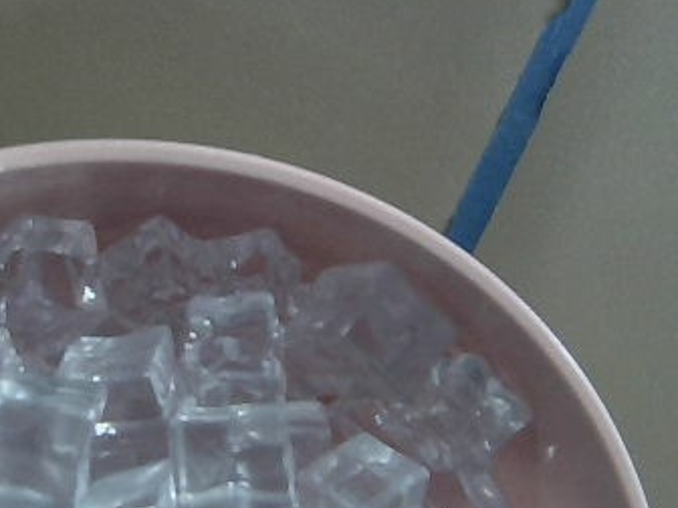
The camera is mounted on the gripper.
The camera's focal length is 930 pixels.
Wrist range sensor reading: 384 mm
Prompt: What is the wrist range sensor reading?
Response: The wrist range sensor reads 384 mm.

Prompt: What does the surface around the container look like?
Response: A plain, greyish-brown surface with a blue strip

Prompt: Compute the norm of the vector from the ice at (148,492) to the surface at (218,244). Measure in centimeters. Tell me briefly.
Response: Approximately 5.5 centimetres.

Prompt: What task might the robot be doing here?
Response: Probably handling or scooping ice

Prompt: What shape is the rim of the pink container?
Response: The rim is curved, like part of a circle.

Prompt: More than 13 centimetres between the camera and the pink bowl at (600,452)? Write 1 for yes and 0 for no.
Response: 1

Prompt: Which is closer to where the photo was taken from, the surface at (537,73) or the surface at (114,365)? Tell me briefly.
Response: The surface at (114,365), I think.

